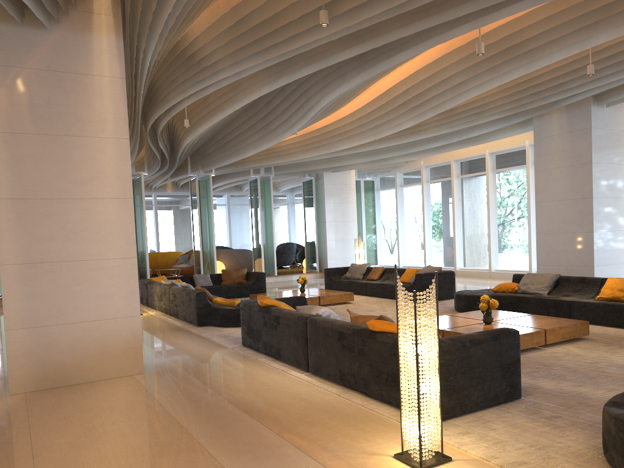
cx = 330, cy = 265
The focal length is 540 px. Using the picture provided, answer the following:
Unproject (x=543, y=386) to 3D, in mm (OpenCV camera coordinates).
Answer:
(1837, 1041, 4657)

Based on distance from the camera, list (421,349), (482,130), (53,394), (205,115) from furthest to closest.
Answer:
(482,130) > (205,115) > (53,394) > (421,349)

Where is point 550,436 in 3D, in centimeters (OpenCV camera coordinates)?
(144, 112, 354)

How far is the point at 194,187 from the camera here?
1639 cm

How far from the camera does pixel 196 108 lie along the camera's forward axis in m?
9.87

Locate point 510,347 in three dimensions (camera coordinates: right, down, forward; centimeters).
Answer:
(140, 64, 420)

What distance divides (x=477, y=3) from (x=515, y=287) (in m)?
4.94

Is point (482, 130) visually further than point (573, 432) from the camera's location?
Yes

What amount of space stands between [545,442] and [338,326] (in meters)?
2.04

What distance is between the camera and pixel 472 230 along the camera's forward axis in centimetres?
1596

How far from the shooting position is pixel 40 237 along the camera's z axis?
5.28 meters

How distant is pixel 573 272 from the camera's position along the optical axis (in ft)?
33.5

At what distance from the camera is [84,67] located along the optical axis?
17.9 feet

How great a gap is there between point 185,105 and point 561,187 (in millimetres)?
7000

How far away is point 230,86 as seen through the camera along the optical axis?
8.43m

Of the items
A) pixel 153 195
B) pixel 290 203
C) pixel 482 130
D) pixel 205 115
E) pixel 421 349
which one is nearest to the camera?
pixel 421 349

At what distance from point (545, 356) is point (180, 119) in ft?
27.5

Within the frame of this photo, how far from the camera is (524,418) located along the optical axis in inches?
153

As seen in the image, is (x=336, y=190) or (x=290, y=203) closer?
(x=336, y=190)

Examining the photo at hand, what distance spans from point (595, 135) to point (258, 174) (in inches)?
406

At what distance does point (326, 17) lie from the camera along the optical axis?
17.7 feet

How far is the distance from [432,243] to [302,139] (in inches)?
241

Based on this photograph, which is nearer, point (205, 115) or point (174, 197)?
point (205, 115)
